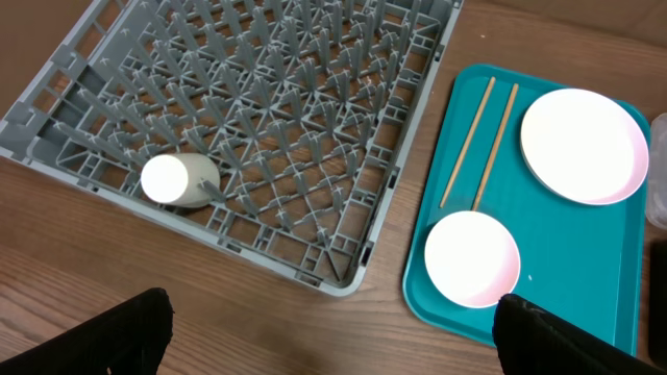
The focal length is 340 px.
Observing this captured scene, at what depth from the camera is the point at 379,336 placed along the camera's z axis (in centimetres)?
44.4

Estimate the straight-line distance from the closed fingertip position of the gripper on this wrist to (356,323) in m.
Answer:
0.384

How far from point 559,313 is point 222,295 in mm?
454

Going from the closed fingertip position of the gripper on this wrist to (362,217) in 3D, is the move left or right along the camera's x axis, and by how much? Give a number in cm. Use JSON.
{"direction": "right", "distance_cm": 4.0}

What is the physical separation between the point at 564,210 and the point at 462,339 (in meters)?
0.239

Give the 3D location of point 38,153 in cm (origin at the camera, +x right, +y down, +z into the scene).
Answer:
(-40.6, -4.8, 45.9)

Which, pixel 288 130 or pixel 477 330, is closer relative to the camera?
pixel 477 330

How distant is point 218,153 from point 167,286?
20.0cm

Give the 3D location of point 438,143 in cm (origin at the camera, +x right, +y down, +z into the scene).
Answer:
(15.5, -6.8, 50.7)

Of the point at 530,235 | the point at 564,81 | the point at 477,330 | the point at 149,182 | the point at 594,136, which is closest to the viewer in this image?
the point at 149,182

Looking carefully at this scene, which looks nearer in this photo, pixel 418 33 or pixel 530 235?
pixel 530 235

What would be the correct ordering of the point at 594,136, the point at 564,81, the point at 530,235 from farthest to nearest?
1. the point at 564,81
2. the point at 594,136
3. the point at 530,235

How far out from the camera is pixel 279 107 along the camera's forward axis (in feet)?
1.720

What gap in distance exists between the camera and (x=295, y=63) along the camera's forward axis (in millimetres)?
549

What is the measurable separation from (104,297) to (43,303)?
0.082 metres

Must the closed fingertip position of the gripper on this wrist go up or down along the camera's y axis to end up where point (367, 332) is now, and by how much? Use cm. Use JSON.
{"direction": "down", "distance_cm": 15.7}

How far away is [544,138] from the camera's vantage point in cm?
51.5

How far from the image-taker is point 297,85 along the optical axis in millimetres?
530

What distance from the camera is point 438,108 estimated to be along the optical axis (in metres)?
0.541

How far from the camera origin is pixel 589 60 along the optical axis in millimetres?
570

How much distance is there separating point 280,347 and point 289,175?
233 mm

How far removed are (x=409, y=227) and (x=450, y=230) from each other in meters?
0.058

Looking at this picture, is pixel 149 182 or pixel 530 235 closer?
pixel 149 182

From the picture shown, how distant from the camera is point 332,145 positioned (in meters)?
0.510

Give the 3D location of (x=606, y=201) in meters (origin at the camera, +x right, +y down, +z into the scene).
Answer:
(0.388, 0.018, 0.479)

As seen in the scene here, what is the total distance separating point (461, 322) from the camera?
1.466 feet

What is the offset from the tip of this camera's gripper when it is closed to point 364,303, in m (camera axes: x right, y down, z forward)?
(0.041, 0.121, 0.361)
